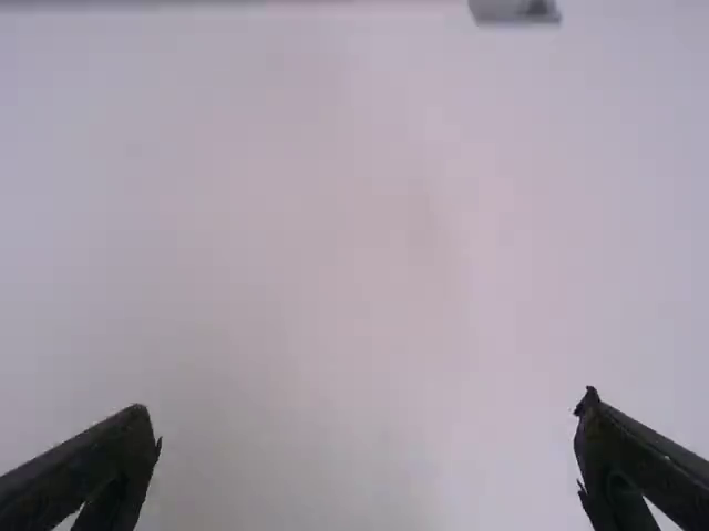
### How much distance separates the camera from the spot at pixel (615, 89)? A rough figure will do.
11 inches

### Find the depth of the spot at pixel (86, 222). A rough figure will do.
8 inches

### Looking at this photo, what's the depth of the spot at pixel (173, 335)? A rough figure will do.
7 inches

